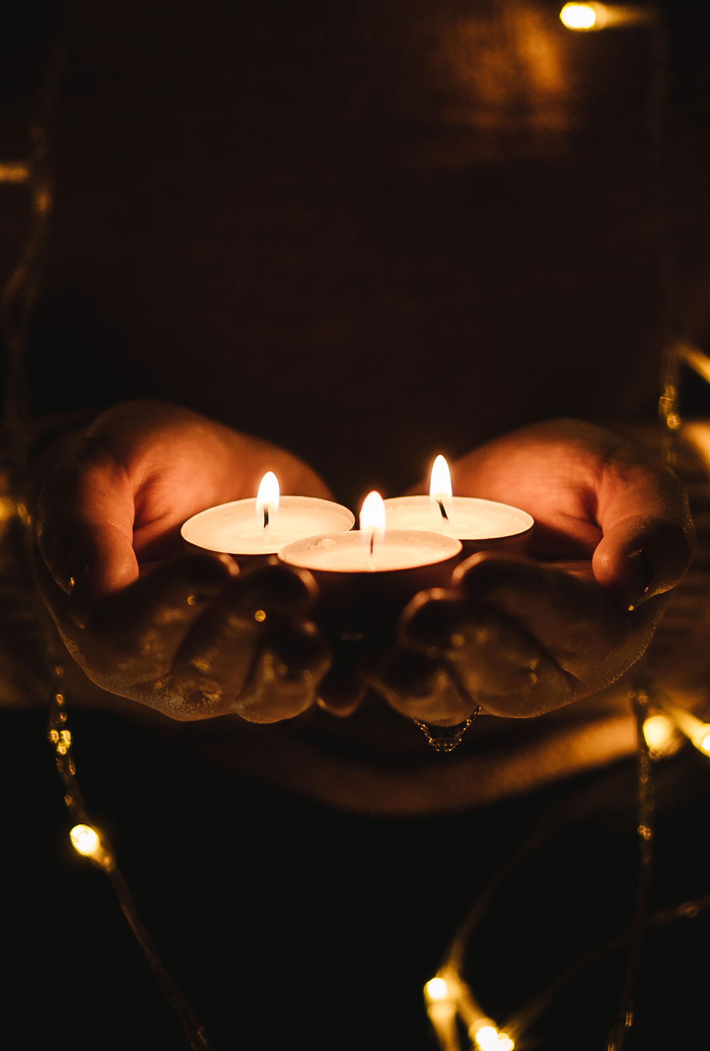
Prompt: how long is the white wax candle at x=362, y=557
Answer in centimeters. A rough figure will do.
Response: 4

